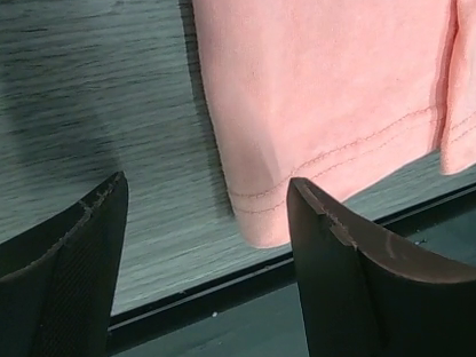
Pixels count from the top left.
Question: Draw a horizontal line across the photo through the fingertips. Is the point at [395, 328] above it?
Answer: no

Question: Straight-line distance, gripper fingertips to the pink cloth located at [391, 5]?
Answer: around 10.0 centimeters

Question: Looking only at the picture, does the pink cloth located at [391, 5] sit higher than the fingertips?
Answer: yes

